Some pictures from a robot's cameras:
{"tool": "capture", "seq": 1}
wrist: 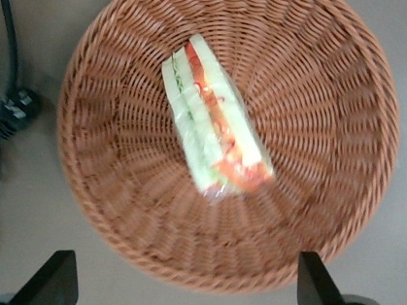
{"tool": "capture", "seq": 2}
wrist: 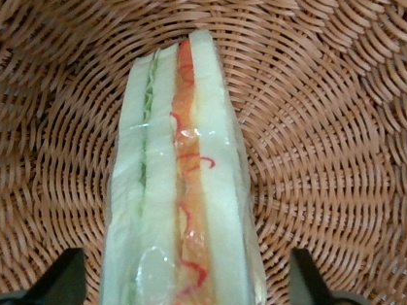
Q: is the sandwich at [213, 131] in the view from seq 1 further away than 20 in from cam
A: No.
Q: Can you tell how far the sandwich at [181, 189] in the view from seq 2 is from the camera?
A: 5.5 in.
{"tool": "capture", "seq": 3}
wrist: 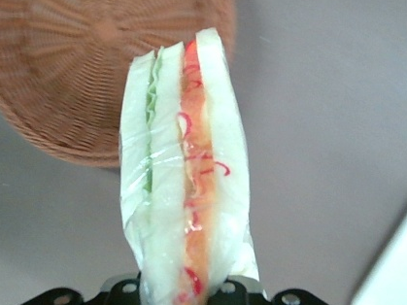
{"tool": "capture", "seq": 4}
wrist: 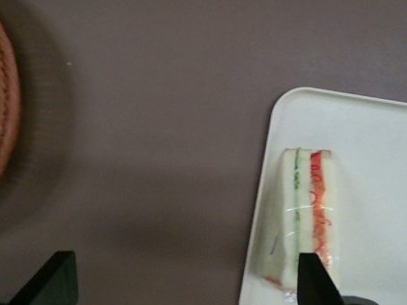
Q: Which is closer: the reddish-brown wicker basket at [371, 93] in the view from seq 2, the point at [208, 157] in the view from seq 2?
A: The point at [208, 157] in the view from seq 2.
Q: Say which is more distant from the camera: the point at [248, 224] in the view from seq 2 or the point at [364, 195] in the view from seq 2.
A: The point at [364, 195] in the view from seq 2.
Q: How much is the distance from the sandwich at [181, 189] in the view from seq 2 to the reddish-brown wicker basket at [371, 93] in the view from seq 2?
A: 5.3 in.
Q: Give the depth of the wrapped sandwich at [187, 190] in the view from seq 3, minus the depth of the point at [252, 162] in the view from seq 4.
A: -10.6 in.
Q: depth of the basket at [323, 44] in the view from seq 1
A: 13.0 in.
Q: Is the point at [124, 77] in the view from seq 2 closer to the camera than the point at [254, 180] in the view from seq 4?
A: Yes.
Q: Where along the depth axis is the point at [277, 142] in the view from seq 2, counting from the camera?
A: 8.7 in.
